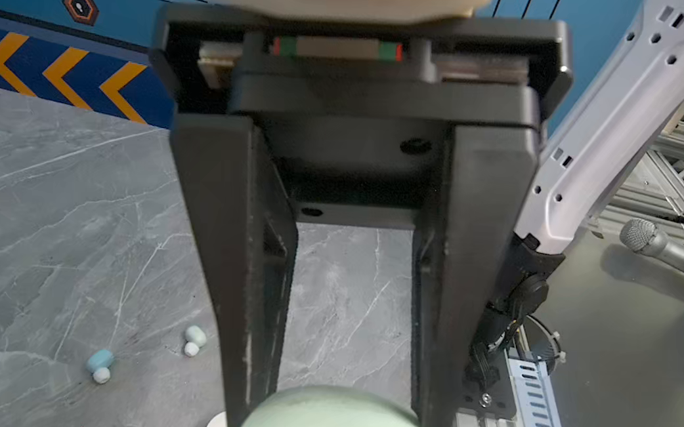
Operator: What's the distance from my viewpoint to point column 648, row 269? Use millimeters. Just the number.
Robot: 653
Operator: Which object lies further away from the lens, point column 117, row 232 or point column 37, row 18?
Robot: point column 37, row 18
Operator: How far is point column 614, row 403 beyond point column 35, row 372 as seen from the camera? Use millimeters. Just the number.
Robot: 94
